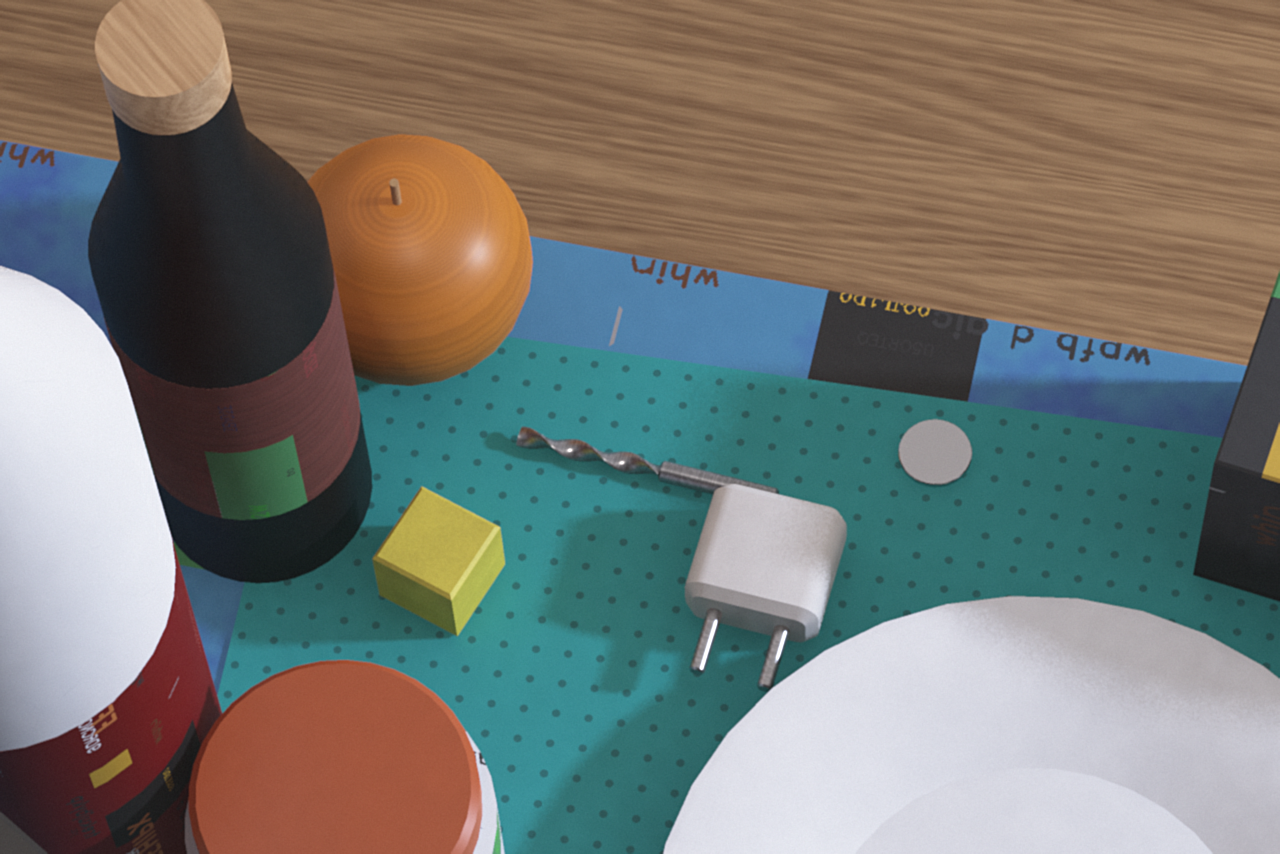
The bottle at (223, 309) sits 108.0 centimetres from the camera.
The real-world distance between the bottle at (223, 309) and the spot at (396, 733) is approximately 11.3 centimetres.
From the look of it, the coin at (935, 453) is 121.9 centimetres from the camera.
Relative to the camera, the cube at (439, 561) sits at a depth of 118.3 centimetres.
From the lens, the spot at (108, 173) is about 127.3 centimetres away.
The direct distance between the coin at (935, 453) and the cube at (439, 561) works out to 14.4 centimetres.
The distance from the camera to the spot at (118, 239) is 107.6 centimetres.
